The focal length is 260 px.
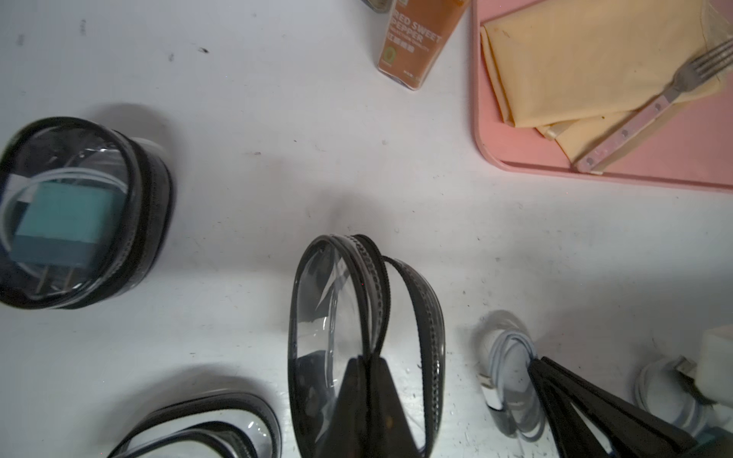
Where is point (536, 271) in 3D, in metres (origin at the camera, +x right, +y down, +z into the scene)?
(0.149, 0.039, 0.225)

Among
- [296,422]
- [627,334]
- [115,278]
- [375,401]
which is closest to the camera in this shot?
[375,401]

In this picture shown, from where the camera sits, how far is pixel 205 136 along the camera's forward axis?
0.643ft

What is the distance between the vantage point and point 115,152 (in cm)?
15.7

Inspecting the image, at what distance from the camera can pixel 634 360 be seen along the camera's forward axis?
0.754ft

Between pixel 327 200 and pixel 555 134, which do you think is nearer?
pixel 327 200

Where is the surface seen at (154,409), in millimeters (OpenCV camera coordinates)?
(-141, 117, 172)

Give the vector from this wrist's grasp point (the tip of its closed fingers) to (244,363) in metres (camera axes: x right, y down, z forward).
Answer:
(-0.086, 0.043, 0.088)

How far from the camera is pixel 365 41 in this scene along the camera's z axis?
0.223 meters

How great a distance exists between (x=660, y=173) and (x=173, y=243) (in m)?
0.437

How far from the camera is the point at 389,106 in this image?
220 mm

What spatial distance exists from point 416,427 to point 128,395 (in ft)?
0.660

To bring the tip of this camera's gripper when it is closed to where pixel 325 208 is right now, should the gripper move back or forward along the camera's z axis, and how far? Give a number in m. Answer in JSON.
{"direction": "forward", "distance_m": 0.108}

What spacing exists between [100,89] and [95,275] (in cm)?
13.4

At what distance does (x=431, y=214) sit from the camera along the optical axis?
0.708ft

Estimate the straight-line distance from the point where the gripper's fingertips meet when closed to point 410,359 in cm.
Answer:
12.2

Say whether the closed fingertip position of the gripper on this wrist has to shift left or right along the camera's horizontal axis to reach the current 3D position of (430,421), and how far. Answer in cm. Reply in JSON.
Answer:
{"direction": "right", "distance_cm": 2.7}

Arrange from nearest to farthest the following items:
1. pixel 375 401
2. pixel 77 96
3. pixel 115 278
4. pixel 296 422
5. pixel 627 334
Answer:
pixel 375 401
pixel 296 422
pixel 115 278
pixel 77 96
pixel 627 334

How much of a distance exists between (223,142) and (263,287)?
10.8 centimetres

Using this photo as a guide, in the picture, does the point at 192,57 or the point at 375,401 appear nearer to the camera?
the point at 375,401

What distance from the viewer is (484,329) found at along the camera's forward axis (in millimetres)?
212

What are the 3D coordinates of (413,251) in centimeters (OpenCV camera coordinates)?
(3.9, 2.1, 21.0)

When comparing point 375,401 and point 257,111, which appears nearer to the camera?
point 375,401

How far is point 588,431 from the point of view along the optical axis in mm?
182

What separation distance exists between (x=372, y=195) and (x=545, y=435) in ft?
0.758

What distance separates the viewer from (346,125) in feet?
0.698

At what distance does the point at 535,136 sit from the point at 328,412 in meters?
0.259
